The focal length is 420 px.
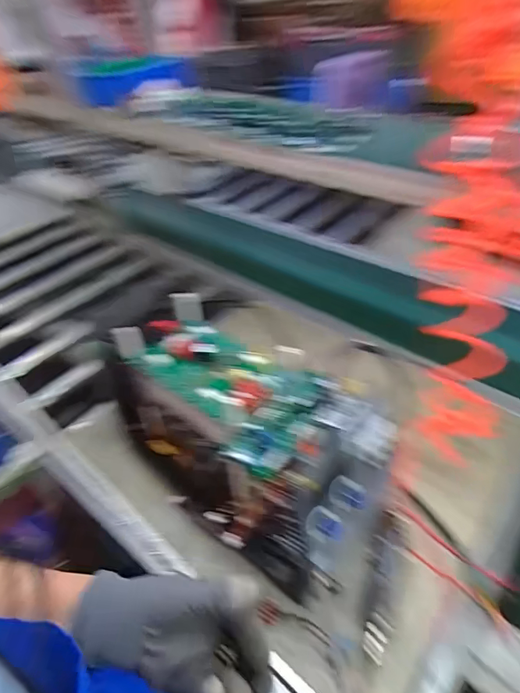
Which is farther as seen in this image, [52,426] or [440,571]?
[52,426]

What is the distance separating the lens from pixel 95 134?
205.1cm

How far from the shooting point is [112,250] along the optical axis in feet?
5.022

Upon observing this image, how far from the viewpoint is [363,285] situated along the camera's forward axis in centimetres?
118.7

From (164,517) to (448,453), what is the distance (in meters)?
0.509

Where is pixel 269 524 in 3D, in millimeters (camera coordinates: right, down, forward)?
(14, 261, 616)

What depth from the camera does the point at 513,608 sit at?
0.752 m

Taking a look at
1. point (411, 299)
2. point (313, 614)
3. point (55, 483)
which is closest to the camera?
point (313, 614)

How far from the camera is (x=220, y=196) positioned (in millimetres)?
1740

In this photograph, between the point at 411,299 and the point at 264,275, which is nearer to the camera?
the point at 411,299

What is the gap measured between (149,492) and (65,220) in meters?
1.435

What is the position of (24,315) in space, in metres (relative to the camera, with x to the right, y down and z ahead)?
(-0.711, -0.092, 1.267)

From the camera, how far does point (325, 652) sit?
21.81 inches

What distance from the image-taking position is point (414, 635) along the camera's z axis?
55.9cm

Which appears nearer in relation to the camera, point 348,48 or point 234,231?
point 234,231

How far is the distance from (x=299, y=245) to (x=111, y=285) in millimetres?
634

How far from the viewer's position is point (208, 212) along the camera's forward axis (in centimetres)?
164.6

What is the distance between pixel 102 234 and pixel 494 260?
137.1cm

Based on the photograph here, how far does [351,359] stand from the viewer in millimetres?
889

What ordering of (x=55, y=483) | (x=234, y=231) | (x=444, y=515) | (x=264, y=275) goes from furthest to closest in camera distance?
(x=234, y=231), (x=264, y=275), (x=55, y=483), (x=444, y=515)

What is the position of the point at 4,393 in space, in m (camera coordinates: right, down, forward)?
(-0.591, 0.109, 0.971)

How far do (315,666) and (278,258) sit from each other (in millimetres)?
1081

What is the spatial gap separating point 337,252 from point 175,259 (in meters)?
0.535
